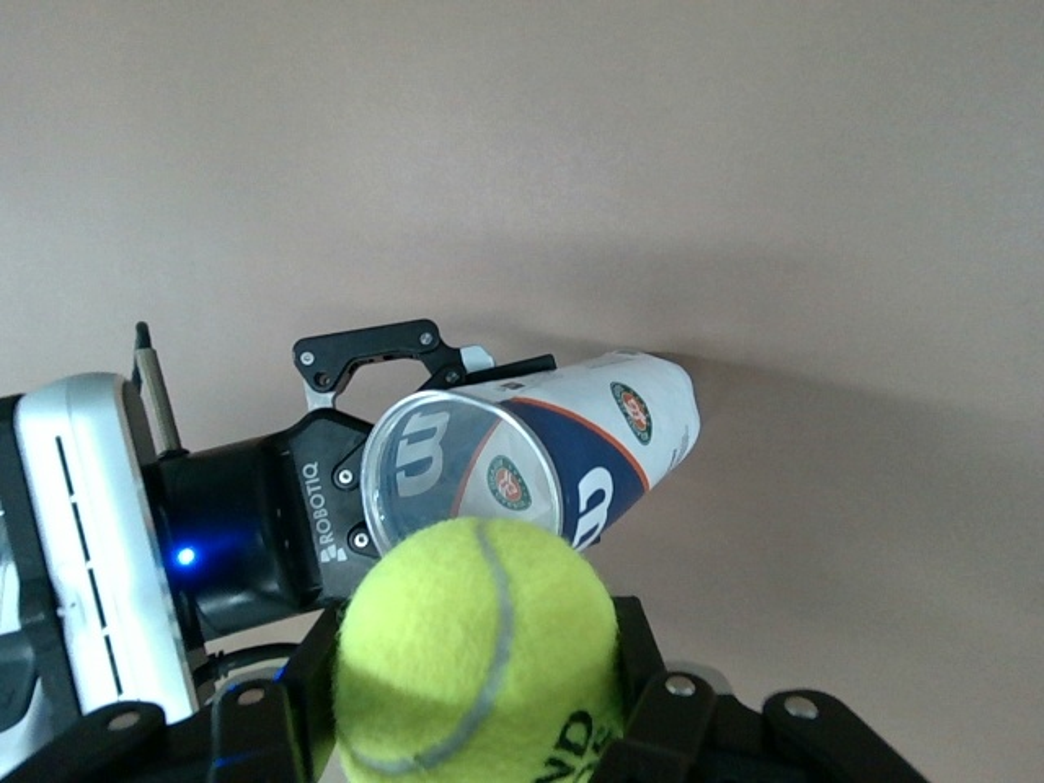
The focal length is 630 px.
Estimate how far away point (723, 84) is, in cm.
32.8
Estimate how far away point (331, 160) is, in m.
0.484
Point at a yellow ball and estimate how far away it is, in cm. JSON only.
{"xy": [478, 651], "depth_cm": 11.4}
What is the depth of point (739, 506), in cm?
37.0
